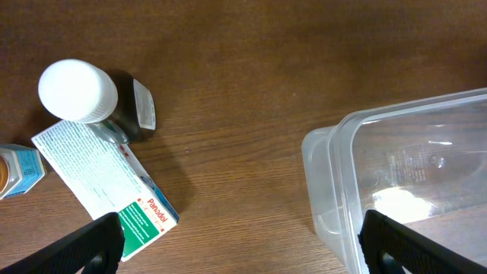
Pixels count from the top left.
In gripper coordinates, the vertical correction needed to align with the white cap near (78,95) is 3.9 centimetres up.
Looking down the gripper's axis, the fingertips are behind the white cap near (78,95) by 4.4 centimetres.
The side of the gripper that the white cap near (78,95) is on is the left.
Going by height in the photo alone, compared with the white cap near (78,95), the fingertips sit lower.
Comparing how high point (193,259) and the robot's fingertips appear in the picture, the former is lower.
